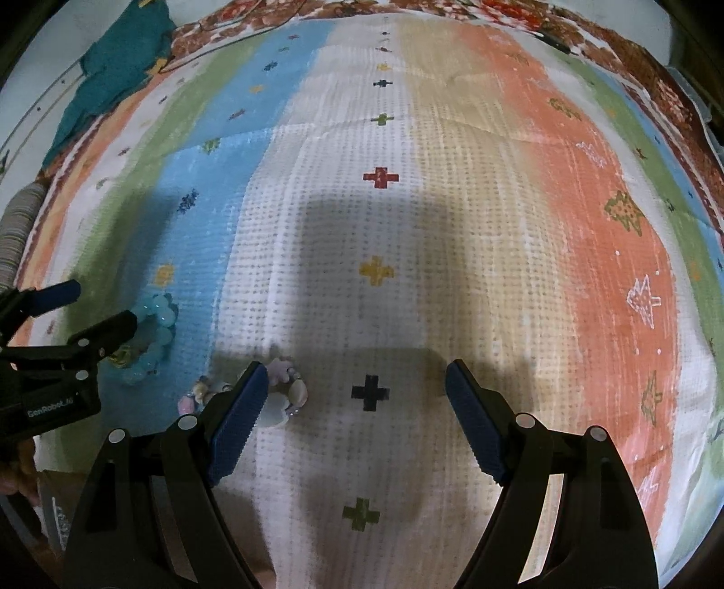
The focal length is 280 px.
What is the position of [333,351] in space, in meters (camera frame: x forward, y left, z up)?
(0.123, 0.012, -0.025)

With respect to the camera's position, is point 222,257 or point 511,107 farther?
point 511,107

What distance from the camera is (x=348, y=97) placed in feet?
0.617

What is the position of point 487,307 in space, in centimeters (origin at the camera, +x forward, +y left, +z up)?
(12.3, -6.0, -0.6)

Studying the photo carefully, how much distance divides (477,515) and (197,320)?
17.2 centimetres

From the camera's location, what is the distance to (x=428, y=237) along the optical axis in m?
0.137

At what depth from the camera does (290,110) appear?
192mm

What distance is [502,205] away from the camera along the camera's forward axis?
0.459 feet

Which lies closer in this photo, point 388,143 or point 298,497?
point 298,497

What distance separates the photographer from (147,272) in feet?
0.501

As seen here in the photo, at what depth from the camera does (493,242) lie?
0.439 ft

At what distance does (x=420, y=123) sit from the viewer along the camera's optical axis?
0.166 m

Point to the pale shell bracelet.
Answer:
(294, 392)

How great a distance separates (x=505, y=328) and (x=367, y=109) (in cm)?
17.9

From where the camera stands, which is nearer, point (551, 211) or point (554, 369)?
point (554, 369)

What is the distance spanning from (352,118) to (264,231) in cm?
10.9

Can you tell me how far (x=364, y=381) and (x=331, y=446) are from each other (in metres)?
0.033

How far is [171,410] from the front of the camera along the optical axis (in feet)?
0.391
